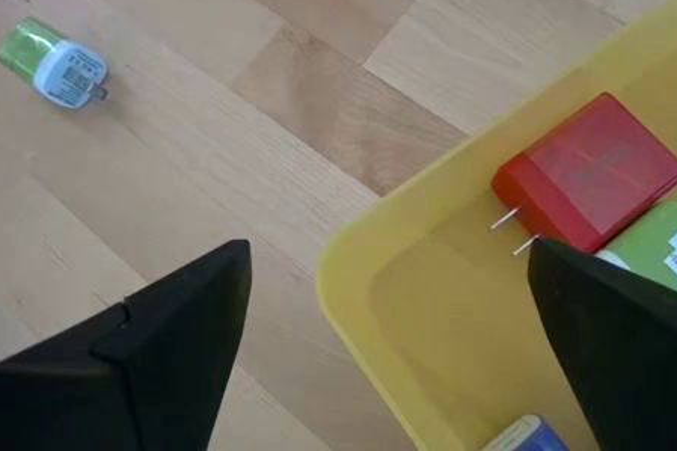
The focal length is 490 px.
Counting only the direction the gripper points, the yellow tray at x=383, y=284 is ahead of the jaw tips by 8.2 cm.
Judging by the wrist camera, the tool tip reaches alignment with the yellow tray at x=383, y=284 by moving down.
